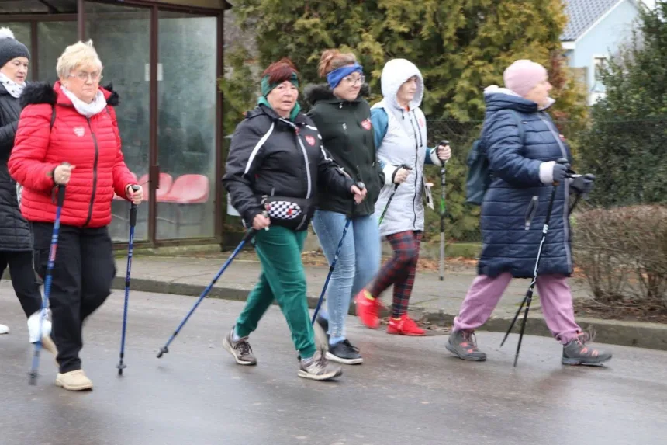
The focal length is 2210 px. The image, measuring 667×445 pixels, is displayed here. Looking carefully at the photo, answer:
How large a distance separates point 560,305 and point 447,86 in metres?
10.5

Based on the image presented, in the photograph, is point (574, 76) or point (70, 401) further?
point (574, 76)

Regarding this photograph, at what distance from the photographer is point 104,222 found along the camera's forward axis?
11.7 metres

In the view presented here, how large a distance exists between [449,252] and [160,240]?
3497 mm

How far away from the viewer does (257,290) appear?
13.2 meters

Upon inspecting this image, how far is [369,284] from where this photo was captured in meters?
16.3

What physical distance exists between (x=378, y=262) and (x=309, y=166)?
6.06 feet

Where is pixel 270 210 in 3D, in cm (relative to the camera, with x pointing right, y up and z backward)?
(-35, 6, -1208)

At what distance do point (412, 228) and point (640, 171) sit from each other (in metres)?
6.05

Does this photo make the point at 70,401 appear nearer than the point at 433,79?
Yes

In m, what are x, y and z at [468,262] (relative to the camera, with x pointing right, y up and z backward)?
(1.43, -0.43, -23.48)

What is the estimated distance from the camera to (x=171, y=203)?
25672 millimetres

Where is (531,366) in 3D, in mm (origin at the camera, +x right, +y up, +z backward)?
(1221, -889, -13602)

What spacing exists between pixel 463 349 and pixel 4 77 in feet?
11.0

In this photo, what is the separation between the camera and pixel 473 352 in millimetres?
13867

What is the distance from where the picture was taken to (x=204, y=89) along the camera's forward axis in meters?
25.9

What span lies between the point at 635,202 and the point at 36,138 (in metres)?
10.6

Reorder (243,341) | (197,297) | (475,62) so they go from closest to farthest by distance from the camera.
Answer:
(243,341)
(197,297)
(475,62)

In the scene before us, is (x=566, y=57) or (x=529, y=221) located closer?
(x=529, y=221)

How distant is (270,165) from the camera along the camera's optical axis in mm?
12211

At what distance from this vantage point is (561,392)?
12109 millimetres

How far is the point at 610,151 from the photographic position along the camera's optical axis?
21.6 m

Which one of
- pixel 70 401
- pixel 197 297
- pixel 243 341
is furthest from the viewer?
pixel 197 297
